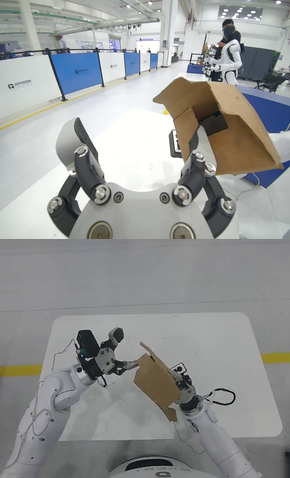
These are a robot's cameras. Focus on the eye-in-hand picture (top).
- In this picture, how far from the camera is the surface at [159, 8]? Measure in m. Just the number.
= 5.743
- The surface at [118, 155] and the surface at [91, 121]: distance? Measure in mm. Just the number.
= 1667
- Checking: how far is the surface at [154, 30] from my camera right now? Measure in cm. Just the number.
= 616.8
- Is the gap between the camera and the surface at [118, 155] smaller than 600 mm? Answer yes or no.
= yes
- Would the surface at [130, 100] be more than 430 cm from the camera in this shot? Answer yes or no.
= no
